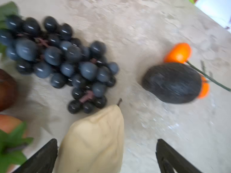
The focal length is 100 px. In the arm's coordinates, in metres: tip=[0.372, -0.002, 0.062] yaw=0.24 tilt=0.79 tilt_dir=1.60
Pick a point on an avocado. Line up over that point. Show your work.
Avocado: at (172, 83)
Spot straight below the gripper: (98, 138)
Offset right in the image ≈ 0.089 m
Offset up in the image ≈ 0.066 m
Image right, in the arm's axes = (cos(yaw), sin(yaw)) = (cos(0.24), sin(0.24)) = (0.971, 0.238)
Image up, in the arm's axes = (-sin(yaw), cos(yaw)) = (-0.238, 0.971)
Move = offset right × image right + offset up × image up = 0.089 × (0.971, 0.238) + 0.066 × (-0.238, 0.971) = (0.071, 0.085) m
New position = tip + move = (0.372, -0.002) + (0.071, 0.085) = (0.443, 0.083) m
Length of the move = √(0.071² + 0.085²) = 0.111 m
Already lined up (within 0.02 m)? 0.111 ≥ 0.02, so no
